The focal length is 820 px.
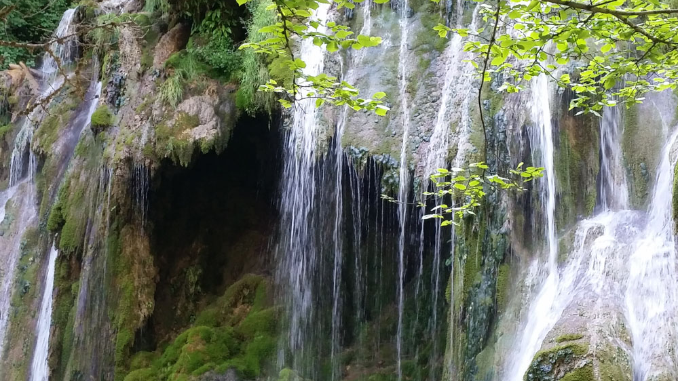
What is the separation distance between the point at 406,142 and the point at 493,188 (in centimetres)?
157

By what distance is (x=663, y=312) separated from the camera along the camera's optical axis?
8.33m

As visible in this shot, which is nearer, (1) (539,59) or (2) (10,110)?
(1) (539,59)

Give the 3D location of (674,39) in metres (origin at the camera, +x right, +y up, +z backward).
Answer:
(2.01, 0.90, -5.02)

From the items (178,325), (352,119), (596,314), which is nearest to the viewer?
(596,314)

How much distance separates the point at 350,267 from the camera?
1272cm

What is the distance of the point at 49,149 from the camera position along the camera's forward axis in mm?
15053

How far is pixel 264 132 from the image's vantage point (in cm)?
1403

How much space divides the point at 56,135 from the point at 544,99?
9258 mm

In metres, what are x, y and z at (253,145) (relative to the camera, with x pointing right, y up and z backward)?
(-1.52, 0.79, -14.50)

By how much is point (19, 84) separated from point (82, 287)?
5569 mm

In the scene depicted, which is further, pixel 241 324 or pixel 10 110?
pixel 10 110

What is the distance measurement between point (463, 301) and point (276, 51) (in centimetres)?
608

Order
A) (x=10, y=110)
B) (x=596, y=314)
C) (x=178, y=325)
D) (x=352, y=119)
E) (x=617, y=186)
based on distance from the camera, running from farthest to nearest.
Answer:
(x=10, y=110) → (x=178, y=325) → (x=352, y=119) → (x=617, y=186) → (x=596, y=314)

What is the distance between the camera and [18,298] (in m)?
14.0

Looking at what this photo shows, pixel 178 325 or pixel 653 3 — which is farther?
pixel 178 325

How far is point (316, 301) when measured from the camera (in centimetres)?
1271

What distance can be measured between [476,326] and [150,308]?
5995 mm

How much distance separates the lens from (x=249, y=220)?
589 inches

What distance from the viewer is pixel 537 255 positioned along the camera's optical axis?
9831mm

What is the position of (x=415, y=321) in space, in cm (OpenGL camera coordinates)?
(117, -203, -1256)

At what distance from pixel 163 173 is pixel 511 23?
6.50m

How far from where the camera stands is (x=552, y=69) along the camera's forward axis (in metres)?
5.68
